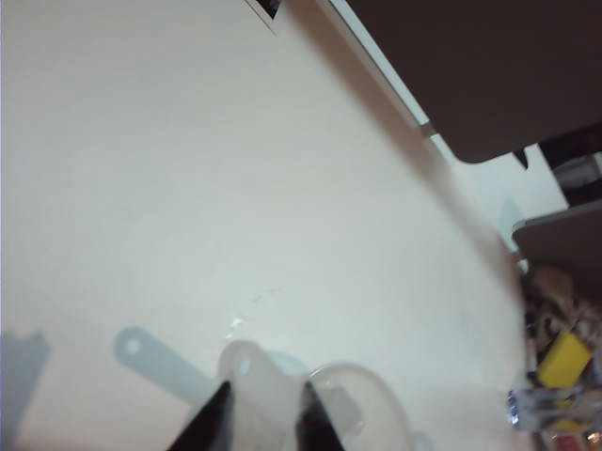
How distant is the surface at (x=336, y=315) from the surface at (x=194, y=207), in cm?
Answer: Around 16.9 centimeters, point to point.
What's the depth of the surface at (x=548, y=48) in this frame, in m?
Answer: I'd estimate 0.533 meters.
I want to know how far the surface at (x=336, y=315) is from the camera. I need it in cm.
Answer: Maybe 39.2 centimeters.
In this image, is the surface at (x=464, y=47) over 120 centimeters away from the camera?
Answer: nope
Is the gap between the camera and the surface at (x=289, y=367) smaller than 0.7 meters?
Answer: yep
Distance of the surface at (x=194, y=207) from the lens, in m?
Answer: Somewhere near 0.300 meters.
